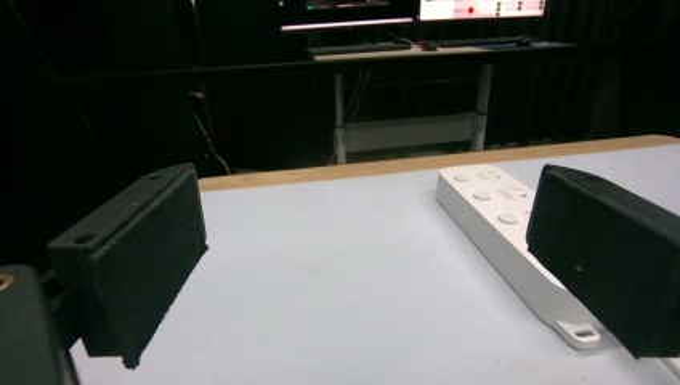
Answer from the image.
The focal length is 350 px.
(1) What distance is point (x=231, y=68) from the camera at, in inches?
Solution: 43.8 in
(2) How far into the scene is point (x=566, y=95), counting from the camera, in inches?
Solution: 89.1 in
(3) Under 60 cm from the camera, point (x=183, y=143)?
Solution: No
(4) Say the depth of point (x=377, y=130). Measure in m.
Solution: 1.929 m
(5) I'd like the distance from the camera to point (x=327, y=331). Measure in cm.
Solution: 22.4 cm
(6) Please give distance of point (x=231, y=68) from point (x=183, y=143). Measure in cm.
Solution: 48.4 cm
